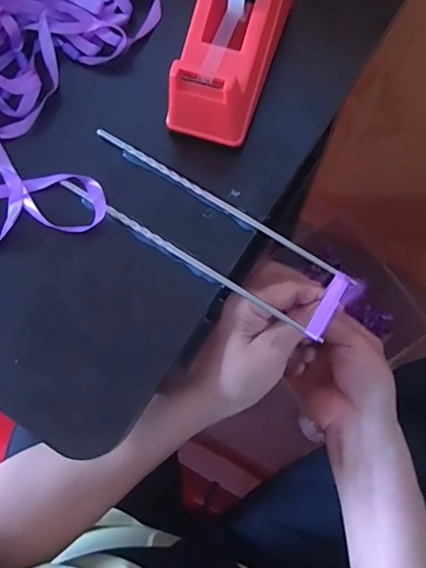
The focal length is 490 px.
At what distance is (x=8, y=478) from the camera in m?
0.365

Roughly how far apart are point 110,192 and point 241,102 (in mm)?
116

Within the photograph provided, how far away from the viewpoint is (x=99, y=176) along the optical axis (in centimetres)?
37.3

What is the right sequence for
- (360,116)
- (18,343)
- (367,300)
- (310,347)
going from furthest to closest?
(367,300) > (360,116) > (310,347) > (18,343)

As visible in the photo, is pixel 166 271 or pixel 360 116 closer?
pixel 166 271

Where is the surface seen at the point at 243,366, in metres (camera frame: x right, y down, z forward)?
(0.021, 0.057, 0.341)

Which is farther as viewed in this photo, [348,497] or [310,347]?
[310,347]

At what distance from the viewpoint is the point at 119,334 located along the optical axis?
0.342m

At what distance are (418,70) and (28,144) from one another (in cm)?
45.2

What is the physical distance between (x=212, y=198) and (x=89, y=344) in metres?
0.135

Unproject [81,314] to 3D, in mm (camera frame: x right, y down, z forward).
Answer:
(-91, 21, 344)

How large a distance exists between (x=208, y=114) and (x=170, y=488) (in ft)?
1.329

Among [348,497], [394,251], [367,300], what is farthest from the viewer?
[367,300]

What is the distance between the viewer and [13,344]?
0.340 metres

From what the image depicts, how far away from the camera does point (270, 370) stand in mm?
348

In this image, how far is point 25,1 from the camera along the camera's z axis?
386 millimetres

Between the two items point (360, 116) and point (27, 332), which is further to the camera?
point (360, 116)

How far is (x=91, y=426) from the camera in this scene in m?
0.328

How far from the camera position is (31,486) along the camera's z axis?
0.360 m

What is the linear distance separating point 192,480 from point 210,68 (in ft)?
1.658

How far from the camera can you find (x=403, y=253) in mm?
947

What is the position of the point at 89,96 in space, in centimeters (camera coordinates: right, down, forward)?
(-10.2, -15.5, 39.9)

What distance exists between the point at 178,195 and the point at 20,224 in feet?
0.386
